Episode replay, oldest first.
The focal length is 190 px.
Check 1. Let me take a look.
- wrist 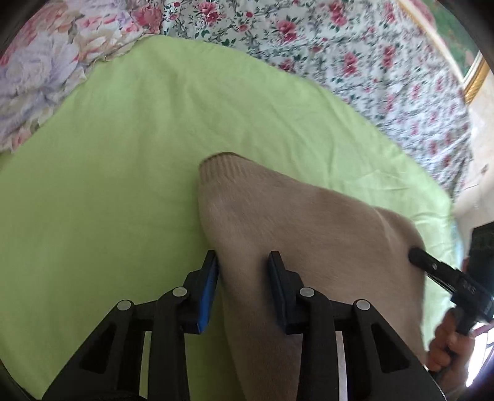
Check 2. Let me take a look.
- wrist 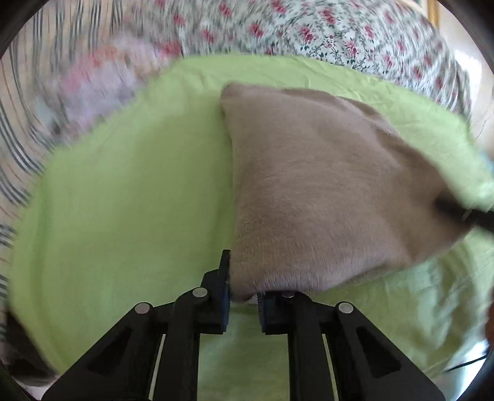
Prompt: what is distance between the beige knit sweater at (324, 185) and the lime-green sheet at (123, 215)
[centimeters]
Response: In the real scene, the beige knit sweater at (324, 185) and the lime-green sheet at (123, 215) are separated by 17.3 centimeters, point to point.

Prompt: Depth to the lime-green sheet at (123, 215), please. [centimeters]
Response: The distance from the camera to the lime-green sheet at (123, 215) is 15.5 centimeters.

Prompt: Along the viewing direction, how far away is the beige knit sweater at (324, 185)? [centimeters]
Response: The beige knit sweater at (324, 185) sits 11.1 centimeters from the camera.

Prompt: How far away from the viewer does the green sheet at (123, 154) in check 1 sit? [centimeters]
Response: The depth at the green sheet at (123, 154) in check 1 is 15.1 centimeters.

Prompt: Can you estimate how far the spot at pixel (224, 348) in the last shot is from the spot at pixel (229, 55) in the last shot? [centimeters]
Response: The distance from the spot at pixel (229, 55) in the last shot to the spot at pixel (224, 348) in the last shot is 61.2 centimeters.

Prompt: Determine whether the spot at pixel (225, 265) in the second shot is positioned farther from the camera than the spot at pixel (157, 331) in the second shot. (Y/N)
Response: Y

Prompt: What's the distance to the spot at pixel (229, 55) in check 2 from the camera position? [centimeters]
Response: From where the picture was taken, the spot at pixel (229, 55) in check 2 is about 41.4 centimeters away.

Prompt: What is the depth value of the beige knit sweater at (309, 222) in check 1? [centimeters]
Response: In camera coordinates, the beige knit sweater at (309, 222) in check 1 has a depth of 14.0 centimeters.

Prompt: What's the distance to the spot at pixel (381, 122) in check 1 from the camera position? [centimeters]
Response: Relative to the camera, the spot at pixel (381, 122) in check 1 sits at a depth of 33.5 centimeters.

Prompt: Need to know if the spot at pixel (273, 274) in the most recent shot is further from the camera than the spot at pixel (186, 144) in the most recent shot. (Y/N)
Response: N

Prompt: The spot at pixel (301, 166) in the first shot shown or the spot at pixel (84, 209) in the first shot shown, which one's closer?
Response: Of the spot at pixel (84, 209) in the first shot shown and the spot at pixel (301, 166) in the first shot shown, the camera is closer to the spot at pixel (84, 209) in the first shot shown.

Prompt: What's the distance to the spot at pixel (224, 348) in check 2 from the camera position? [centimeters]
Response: Along the camera's viewing axis, the spot at pixel (224, 348) in check 2 is 9.5 centimeters out.

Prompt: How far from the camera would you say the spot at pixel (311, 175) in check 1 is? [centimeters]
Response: Measured from the camera, the spot at pixel (311, 175) in check 1 is 23.3 centimeters away.

